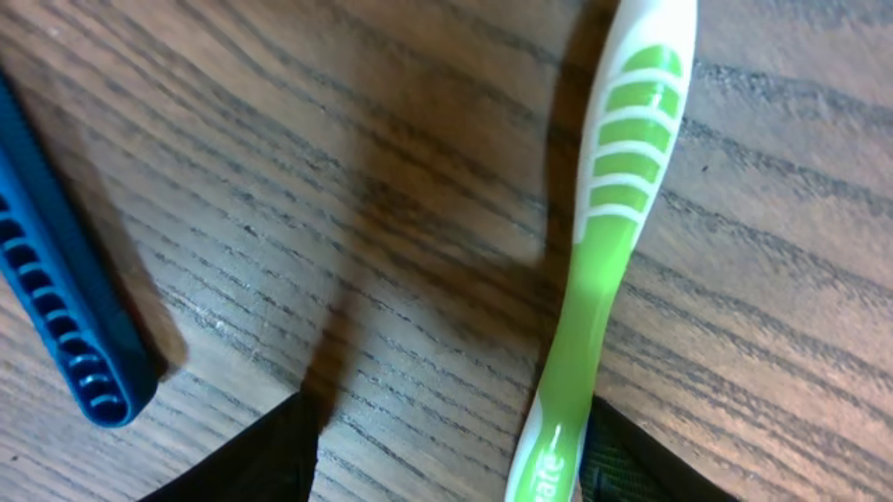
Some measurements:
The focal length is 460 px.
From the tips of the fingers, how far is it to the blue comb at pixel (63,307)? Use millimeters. 73 millimetres
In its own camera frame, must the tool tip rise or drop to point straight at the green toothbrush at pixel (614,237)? Up
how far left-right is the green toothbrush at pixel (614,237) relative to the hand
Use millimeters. 29 millimetres right
